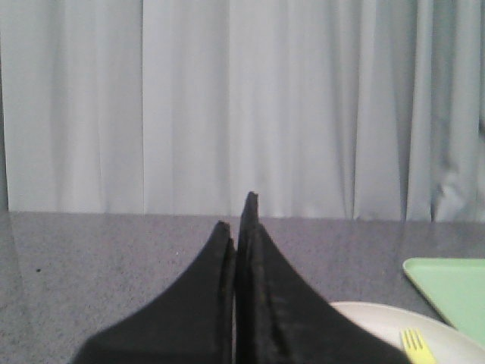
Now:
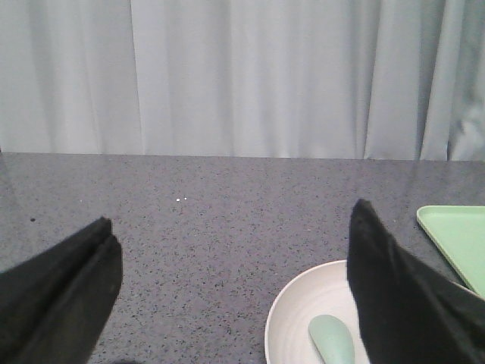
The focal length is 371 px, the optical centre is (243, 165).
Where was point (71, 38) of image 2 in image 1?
[87, 107]
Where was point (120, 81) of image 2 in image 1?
[128, 145]
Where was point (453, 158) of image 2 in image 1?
[437, 219]
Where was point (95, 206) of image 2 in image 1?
[98, 259]
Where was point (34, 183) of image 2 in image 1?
[40, 238]
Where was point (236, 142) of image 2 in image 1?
[232, 201]
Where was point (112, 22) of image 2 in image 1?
[125, 94]
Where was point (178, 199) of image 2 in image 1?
[177, 253]
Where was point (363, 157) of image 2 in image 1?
[352, 217]
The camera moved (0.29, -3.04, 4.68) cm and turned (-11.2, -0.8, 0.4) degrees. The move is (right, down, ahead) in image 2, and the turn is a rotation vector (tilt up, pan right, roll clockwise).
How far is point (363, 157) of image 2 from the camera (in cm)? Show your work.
Match in image 1: (352, 217)
Lens distortion: small
Corrected for the turn = (352, 217) rotated by (11.2, 0.8, -0.4) degrees = (357, 143)
Parallax in y = 143 - 157 = -14 px
Pixels from centre = 143 - 165 = -22 px
Depth = (focal length · move down - pixels from centre · move ahead) / parallax = (371 · (-3.04) - (-22) · 4.68) / (-14) = (-1127.84 - (-102.96)) / (-14) = -1024.88 / (-14) = 73.2 cm
